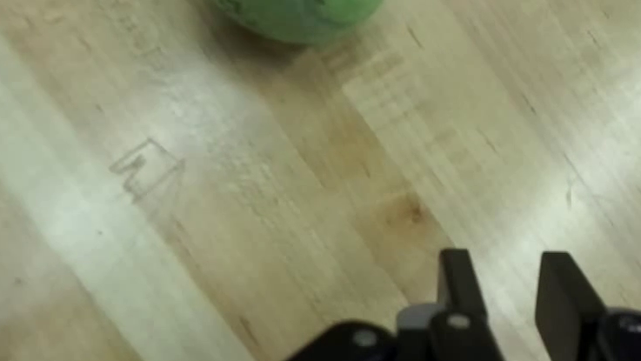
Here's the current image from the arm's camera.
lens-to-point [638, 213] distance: 9.5 inches
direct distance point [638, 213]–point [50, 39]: 8.6 inches
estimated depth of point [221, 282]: 8.4 inches
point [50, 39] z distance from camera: 8.6 inches
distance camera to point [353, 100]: 9.1 inches
